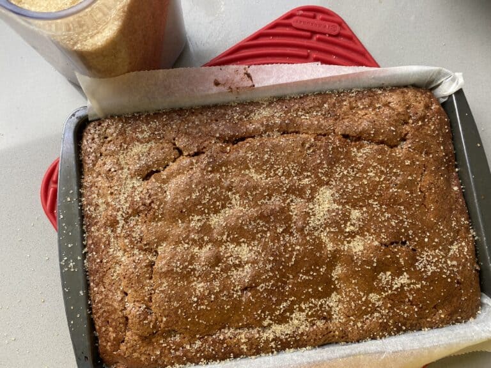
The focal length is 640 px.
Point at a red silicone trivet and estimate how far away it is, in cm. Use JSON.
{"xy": [271, 47], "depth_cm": 44.9}
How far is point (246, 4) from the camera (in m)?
0.47
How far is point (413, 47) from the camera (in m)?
0.46
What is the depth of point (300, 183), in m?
0.39
